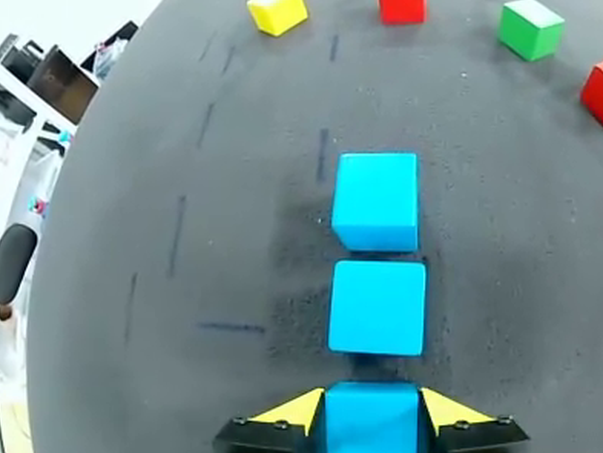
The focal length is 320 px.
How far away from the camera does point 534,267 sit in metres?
0.109

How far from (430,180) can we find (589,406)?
12.8cm

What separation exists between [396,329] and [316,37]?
204 millimetres

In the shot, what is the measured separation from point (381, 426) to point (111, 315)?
0.573 feet

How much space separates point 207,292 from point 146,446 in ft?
0.331

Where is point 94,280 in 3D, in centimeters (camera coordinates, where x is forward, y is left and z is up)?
(19.4, 15.0, -3.1)

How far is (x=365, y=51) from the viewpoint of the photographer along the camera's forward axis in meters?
0.185

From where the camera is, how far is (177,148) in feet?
0.673

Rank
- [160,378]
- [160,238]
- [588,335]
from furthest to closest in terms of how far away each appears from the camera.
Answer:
[160,238] → [160,378] → [588,335]

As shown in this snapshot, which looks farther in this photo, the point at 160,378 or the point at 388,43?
the point at 388,43

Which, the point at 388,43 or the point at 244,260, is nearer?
the point at 244,260

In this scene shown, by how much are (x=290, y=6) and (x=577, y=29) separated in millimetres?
222

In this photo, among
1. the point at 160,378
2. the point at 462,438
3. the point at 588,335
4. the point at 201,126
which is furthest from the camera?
the point at 201,126

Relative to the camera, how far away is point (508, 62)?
0.151 metres

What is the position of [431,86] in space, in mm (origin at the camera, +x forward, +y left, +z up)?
(159, -68, 81)

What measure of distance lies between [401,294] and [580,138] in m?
0.137

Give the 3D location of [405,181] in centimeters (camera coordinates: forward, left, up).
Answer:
(11.1, -3.7, 1.7)

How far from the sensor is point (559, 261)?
0.346 feet

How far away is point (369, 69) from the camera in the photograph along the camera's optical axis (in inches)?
6.97

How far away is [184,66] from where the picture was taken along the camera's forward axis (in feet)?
0.818

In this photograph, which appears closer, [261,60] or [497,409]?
[497,409]

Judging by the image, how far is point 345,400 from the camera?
91 mm

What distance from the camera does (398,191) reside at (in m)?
0.110
